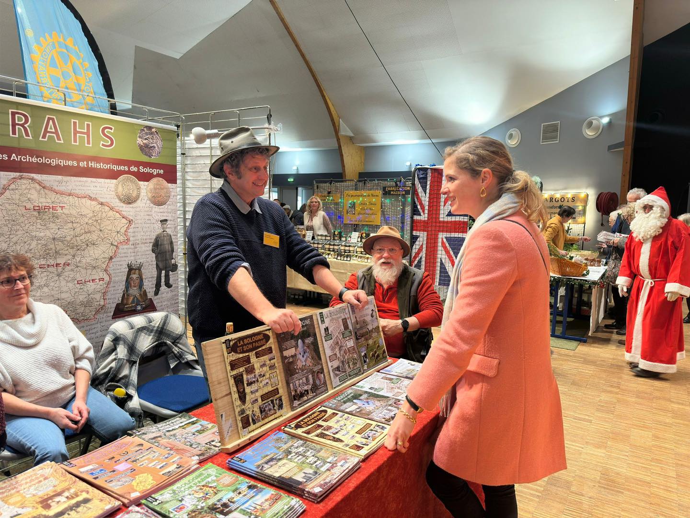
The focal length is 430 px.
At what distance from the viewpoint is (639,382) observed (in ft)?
13.9

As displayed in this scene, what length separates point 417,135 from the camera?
11305mm

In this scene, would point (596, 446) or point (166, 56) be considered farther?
point (166, 56)

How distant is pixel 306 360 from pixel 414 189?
397 cm

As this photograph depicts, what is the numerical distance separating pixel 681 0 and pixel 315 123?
26.6 feet

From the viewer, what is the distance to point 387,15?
308 inches

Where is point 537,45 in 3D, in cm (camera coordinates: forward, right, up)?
(725, 322, 356)

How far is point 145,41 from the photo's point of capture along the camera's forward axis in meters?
7.14

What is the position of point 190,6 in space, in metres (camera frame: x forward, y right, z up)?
(7.01, -2.48, 4.07)

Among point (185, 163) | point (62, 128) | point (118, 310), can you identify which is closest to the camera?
point (62, 128)

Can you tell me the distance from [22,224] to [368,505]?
2728 millimetres

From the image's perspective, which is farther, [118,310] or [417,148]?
[417,148]

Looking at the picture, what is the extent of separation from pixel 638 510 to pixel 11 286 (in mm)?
3410

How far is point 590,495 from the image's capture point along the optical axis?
2451 millimetres

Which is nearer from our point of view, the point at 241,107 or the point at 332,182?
the point at 332,182

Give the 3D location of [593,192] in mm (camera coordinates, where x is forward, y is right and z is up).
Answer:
(8555, 4899, 1306)

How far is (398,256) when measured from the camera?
2.80m

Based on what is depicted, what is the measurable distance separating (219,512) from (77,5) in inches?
279

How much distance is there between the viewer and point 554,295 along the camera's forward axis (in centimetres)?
566

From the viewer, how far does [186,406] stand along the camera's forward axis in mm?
2402

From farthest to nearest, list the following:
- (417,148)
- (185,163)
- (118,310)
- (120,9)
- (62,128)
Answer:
1. (417,148)
2. (120,9)
3. (185,163)
4. (118,310)
5. (62,128)

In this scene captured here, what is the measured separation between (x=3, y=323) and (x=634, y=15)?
8398 mm

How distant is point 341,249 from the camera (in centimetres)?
643
